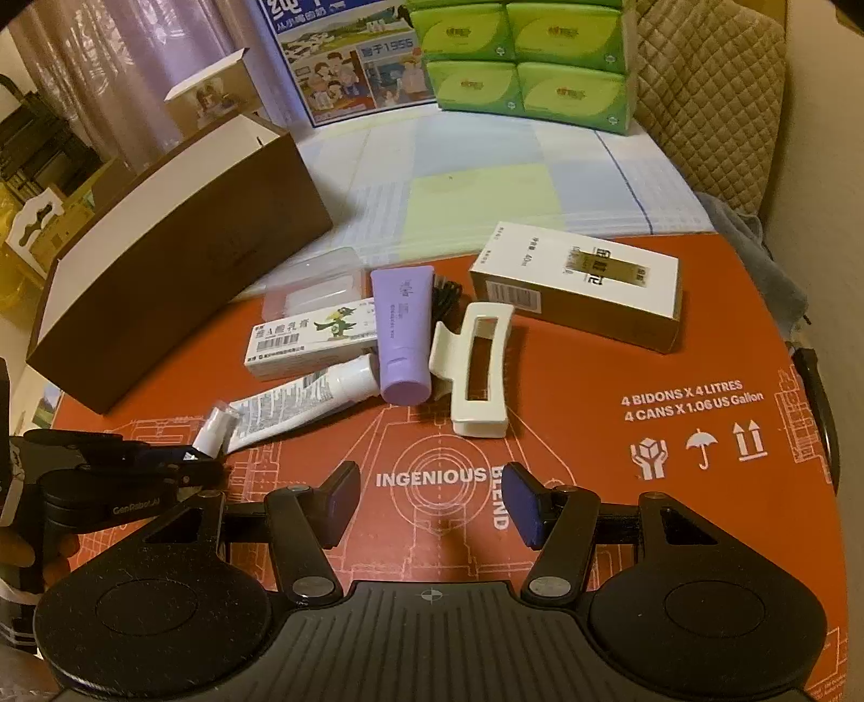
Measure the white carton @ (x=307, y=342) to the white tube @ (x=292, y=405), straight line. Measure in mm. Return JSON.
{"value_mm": 47}
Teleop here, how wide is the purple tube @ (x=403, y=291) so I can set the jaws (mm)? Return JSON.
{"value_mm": 32}
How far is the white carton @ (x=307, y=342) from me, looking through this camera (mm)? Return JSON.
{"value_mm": 281}
